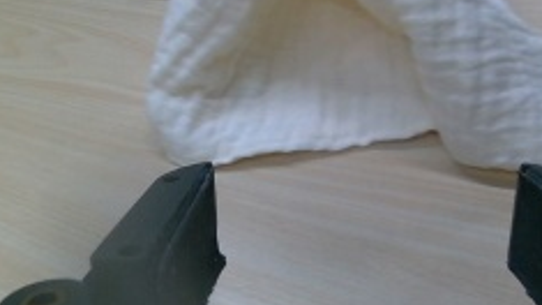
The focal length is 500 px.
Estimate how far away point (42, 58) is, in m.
0.279
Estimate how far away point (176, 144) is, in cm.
20.4
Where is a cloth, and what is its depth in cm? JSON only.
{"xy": [374, 38], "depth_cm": 21.3}
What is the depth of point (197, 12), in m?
0.195
